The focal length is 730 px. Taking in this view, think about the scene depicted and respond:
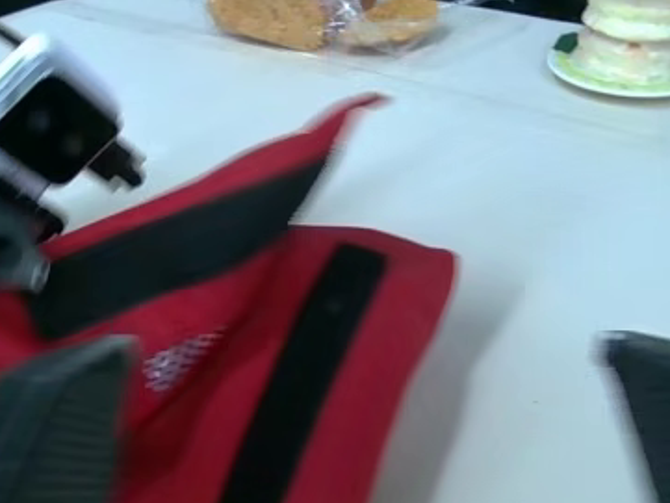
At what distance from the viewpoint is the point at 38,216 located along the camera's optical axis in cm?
29.5

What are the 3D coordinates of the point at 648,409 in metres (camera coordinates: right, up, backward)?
(0.039, -0.020, -0.091)

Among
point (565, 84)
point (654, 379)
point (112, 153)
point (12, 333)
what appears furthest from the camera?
point (565, 84)

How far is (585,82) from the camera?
55.1 cm

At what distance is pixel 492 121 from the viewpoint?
527 millimetres

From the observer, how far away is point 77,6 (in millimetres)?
795

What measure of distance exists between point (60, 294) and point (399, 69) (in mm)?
433

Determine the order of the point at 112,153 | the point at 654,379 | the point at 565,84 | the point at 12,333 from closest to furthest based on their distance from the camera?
the point at 654,379, the point at 12,333, the point at 112,153, the point at 565,84

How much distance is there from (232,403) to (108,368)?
166 millimetres

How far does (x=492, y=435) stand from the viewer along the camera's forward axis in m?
0.277

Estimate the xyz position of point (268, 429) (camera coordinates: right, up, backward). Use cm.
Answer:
(-2.2, -6.0, -23.9)

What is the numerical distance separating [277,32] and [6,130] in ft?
1.312

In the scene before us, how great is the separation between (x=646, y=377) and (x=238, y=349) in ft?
0.619

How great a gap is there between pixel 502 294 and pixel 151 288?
0.583 ft

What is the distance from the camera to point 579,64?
56.6 centimetres

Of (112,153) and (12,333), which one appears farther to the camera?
(112,153)

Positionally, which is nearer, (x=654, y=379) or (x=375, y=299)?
(x=654, y=379)

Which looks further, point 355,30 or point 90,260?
point 355,30

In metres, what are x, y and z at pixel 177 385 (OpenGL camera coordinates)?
(-0.055, -0.047, -0.248)

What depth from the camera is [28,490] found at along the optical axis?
63 millimetres

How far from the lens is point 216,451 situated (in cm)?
23.6

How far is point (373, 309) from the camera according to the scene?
0.900ft

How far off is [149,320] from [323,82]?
1.275 feet
